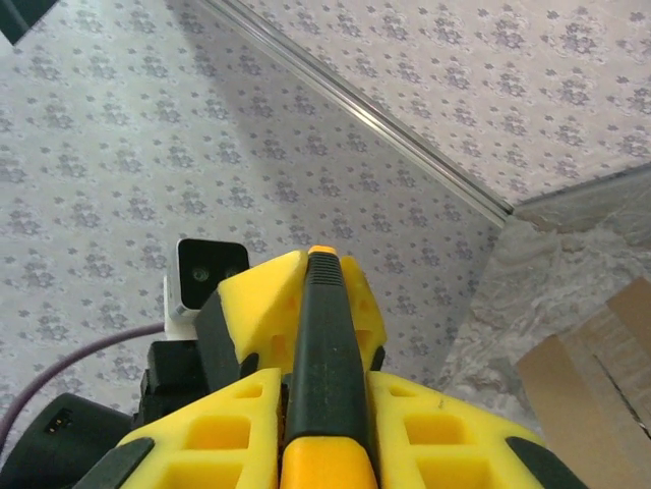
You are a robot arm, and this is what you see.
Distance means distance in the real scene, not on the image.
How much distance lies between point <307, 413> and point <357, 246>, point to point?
They're about 73.1 cm apart.
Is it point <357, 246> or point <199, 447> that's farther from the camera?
My answer is point <357, 246>.
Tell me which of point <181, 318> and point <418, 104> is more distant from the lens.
Point <418, 104>, it's more distant.
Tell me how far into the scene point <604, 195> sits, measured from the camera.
That's 63.5 cm.
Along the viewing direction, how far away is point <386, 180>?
It's 83.6 cm away.
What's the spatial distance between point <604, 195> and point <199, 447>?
The distance is about 74.4 cm.
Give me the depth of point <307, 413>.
It's roughly 6.9 cm from the lens.
